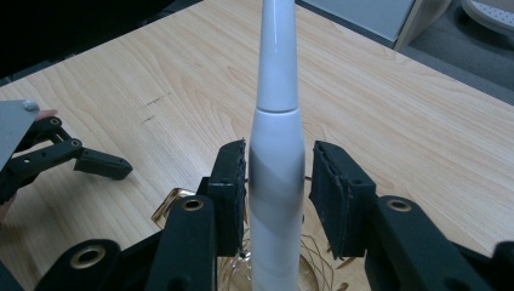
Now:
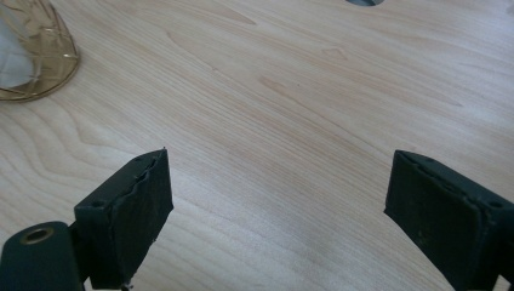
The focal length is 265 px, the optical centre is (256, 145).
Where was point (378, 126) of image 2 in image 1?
out of view
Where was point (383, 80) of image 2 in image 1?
out of view
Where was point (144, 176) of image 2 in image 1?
on the gripper
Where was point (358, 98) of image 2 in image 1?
out of view
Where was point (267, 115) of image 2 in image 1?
out of view
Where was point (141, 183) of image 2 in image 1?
on the gripper
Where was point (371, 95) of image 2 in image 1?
out of view
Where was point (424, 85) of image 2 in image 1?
out of view
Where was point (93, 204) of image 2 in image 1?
on the gripper
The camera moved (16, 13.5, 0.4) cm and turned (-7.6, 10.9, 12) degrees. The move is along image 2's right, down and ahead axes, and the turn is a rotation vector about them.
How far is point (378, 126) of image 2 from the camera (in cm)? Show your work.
Match in image 1: out of view, so can't triangulate
Estimated depth: about 18.5 cm
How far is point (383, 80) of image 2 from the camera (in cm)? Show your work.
Match in image 1: out of view, so can't triangulate
Estimated depth: about 20.6 cm
